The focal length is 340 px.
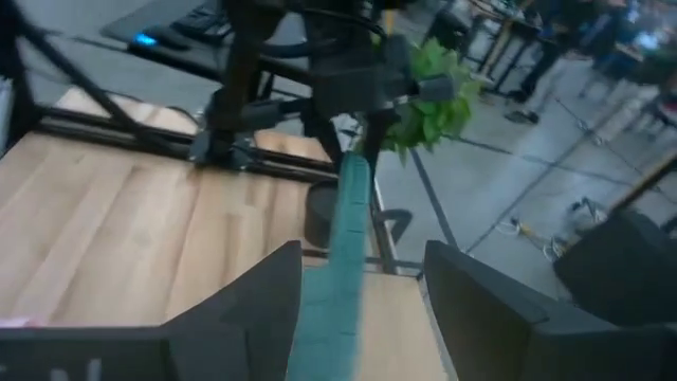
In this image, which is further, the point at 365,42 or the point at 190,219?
the point at 190,219

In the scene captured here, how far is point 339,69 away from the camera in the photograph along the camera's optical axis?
0.240m

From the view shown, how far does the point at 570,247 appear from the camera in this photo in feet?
6.948

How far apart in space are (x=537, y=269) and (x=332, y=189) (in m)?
2.009

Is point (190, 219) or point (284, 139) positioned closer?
point (190, 219)

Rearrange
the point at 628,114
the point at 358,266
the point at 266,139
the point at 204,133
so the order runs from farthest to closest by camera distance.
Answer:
the point at 628,114 → the point at 266,139 → the point at 204,133 → the point at 358,266

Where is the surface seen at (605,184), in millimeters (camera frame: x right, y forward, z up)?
(2732, 3434, 73)

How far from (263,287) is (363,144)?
0.838 ft

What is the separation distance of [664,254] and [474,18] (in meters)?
3.146

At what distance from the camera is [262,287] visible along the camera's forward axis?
72mm

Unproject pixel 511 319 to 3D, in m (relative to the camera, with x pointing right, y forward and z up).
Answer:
(0.033, 0.064, -0.024)

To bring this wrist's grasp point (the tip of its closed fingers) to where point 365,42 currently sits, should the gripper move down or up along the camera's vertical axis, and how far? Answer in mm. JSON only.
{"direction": "up", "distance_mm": 130}

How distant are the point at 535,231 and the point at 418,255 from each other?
3.728 ft

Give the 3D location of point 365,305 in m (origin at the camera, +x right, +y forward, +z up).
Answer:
(0.040, 0.458, -0.151)

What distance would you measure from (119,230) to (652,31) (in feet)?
16.478

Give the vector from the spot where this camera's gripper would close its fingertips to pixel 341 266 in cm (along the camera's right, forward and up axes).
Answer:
(-0.7, 12.7, -3.3)

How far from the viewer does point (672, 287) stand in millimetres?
1615

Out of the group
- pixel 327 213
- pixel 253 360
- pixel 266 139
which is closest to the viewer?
pixel 253 360

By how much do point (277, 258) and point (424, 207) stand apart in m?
2.249

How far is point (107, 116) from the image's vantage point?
2.431ft

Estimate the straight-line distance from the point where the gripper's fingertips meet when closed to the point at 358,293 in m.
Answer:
0.132

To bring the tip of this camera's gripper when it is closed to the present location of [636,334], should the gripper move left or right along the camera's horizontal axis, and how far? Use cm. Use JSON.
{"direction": "right", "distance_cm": 2.6}

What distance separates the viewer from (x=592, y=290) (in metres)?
1.926

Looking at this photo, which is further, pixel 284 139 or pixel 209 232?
pixel 284 139

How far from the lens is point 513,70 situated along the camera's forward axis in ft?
13.658

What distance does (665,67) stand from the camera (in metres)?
3.485

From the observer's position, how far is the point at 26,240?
517mm
